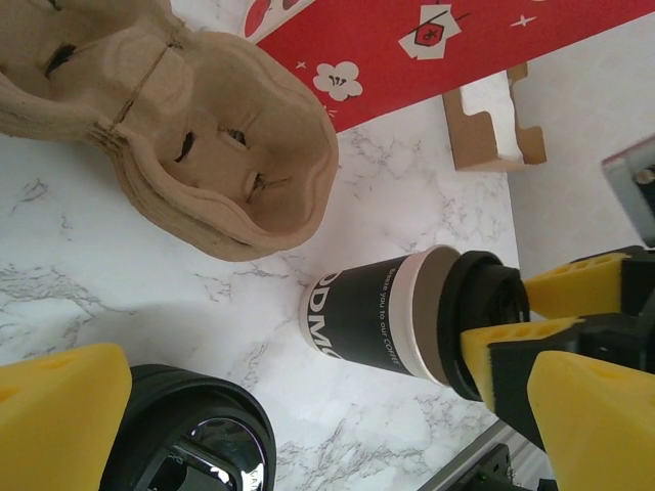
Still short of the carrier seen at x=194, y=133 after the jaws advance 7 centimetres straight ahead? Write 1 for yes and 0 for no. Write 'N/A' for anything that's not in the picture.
1
